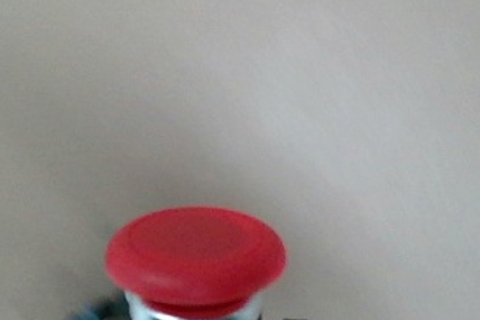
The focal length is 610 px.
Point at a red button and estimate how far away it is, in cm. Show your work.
Pixel: (195, 263)
Edge pixels: (106, 263), (285, 263)
Apparent size = 285 - 106 = 179 px
Actual size ~ 3.8 cm
Depth = focal length * actual size / apparent size = 610 * 3.8 / 179 = 12.9 cm
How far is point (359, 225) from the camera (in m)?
0.354
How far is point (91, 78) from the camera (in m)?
0.359
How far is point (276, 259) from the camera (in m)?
0.131
